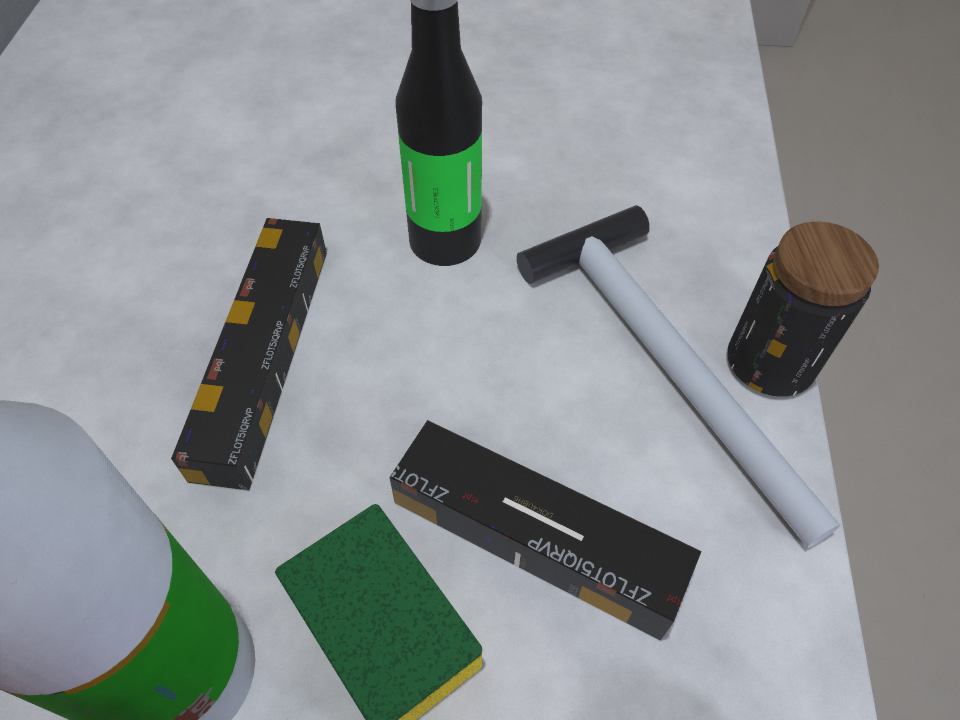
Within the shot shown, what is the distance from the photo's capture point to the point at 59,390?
572 millimetres

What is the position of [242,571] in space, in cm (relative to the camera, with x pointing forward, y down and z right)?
(49.7, 13.3, -15.0)

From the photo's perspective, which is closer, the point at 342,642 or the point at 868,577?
the point at 342,642

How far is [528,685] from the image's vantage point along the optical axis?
18.08 inches

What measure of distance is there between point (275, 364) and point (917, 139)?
2.003m

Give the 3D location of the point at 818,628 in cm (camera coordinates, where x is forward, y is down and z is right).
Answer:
(47.8, 16.3, 20.6)

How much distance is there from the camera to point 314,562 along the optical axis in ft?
1.512

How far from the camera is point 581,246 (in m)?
0.622

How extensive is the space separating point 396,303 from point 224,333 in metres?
0.133

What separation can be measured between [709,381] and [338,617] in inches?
11.49

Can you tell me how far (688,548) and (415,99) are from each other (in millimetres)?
332

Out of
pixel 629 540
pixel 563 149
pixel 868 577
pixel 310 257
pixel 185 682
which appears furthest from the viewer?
pixel 868 577

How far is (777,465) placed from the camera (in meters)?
0.512

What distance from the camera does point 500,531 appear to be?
0.470m

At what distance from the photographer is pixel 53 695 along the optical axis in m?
0.312

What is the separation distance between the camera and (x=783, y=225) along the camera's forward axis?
26.29 inches

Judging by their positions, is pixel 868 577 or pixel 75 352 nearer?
pixel 75 352
